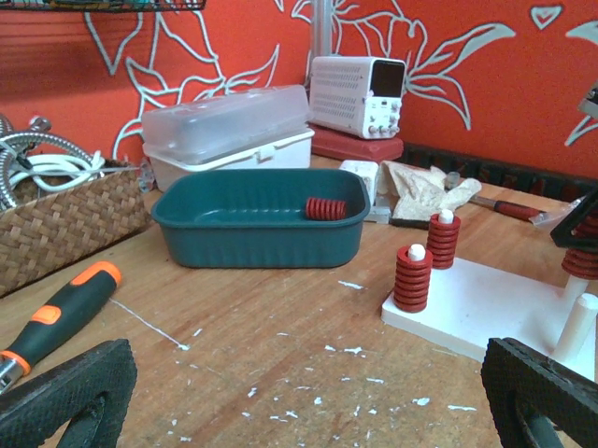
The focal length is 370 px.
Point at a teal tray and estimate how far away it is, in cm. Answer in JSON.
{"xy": [257, 229], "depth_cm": 37.1}
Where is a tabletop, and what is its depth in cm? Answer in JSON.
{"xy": [280, 327], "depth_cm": 32.9}
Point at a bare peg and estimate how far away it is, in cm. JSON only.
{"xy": [584, 322], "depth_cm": 24.4}
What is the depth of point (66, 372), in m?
0.072
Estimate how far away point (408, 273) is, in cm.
30.4
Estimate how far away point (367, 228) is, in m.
0.489
